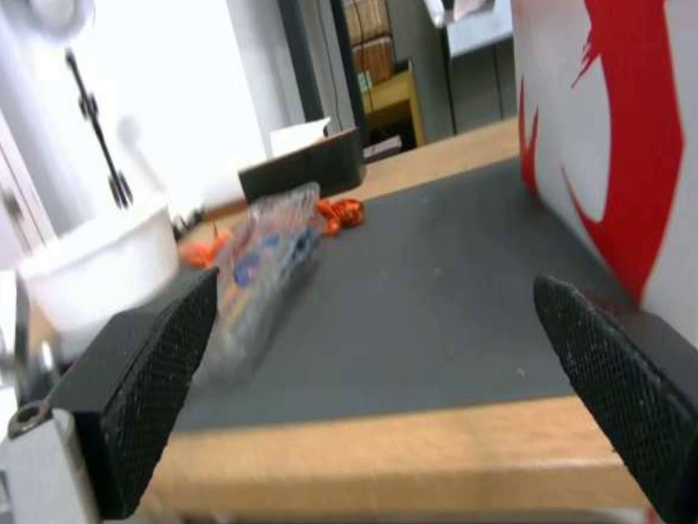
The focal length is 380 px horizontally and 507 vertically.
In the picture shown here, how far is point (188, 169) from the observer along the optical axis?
37.80 inches

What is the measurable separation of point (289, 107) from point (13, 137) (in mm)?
673

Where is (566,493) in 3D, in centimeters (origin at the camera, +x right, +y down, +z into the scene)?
(10.3, 8.2, 18.2)

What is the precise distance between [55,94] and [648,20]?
122.6 centimetres

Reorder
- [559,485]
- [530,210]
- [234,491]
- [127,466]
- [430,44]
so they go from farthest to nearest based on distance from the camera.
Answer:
[430,44] → [530,210] → [234,491] → [559,485] → [127,466]

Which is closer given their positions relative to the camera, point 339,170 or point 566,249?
point 566,249

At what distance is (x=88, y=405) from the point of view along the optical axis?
6.4 centimetres

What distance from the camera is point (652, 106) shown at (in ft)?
0.600

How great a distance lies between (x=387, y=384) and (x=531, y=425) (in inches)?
3.57

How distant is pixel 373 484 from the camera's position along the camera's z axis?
208 millimetres

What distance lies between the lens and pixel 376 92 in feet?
7.434

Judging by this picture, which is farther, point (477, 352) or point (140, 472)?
point (477, 352)

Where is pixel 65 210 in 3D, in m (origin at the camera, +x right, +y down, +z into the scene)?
(-0.818, -0.111, 1.085)

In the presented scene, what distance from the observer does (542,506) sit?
18.8 cm

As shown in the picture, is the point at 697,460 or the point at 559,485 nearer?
the point at 697,460

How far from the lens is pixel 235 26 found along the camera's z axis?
0.846 m

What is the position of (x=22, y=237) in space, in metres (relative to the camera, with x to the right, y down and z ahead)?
(-0.798, -0.045, 0.917)

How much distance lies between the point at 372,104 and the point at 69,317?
6.487 feet

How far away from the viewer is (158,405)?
3.12 inches

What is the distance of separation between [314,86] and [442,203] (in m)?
0.574

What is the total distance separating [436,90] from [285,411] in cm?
266.2

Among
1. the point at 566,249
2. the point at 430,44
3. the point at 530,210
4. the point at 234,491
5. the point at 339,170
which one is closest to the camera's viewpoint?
the point at 234,491

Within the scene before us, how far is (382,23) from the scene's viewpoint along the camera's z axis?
7.401 feet
